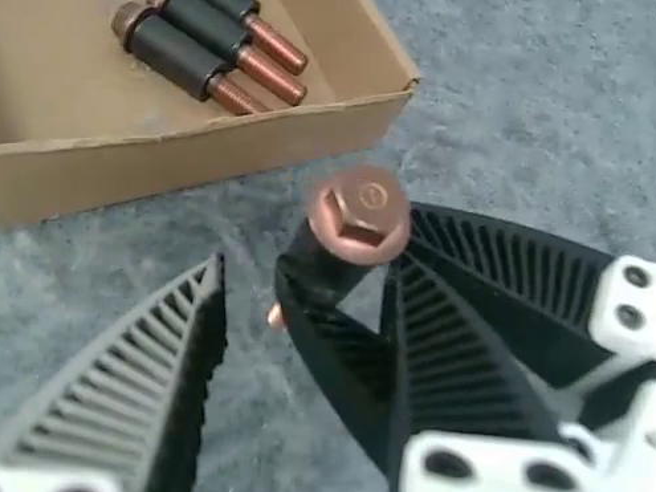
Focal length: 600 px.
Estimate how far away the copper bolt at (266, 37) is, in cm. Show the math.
Physical size: about 3.5 cm
Endpoints: (244, 19), (303, 68)
Size in pixels = sqrt((303 - 244)^2 + (68 - 19)^2) = 77 px
Depth = focal length * physical size / size in pixels = 600 * 3.5 / 77 = 27.3 cm
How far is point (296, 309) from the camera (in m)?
0.135
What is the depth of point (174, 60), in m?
0.254
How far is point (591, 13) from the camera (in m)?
0.417
